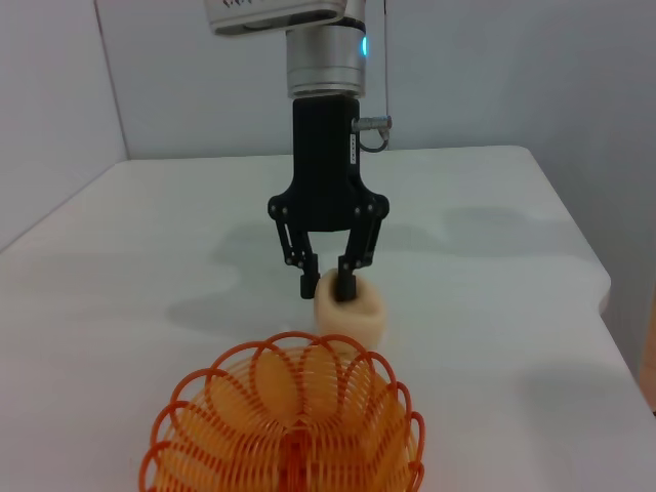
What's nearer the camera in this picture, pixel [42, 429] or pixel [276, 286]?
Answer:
pixel [42, 429]
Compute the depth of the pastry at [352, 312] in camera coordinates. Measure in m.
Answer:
0.432
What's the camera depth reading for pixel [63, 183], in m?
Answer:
0.752
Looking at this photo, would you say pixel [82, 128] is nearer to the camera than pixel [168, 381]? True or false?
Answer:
False.
